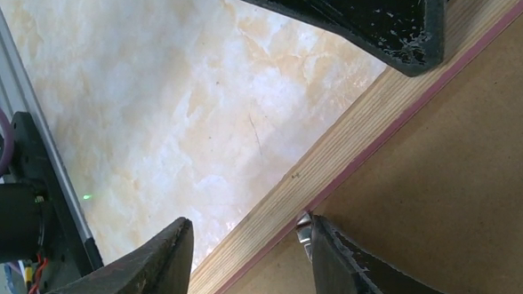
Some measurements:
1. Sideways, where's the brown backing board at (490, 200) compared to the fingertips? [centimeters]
right: 7.4
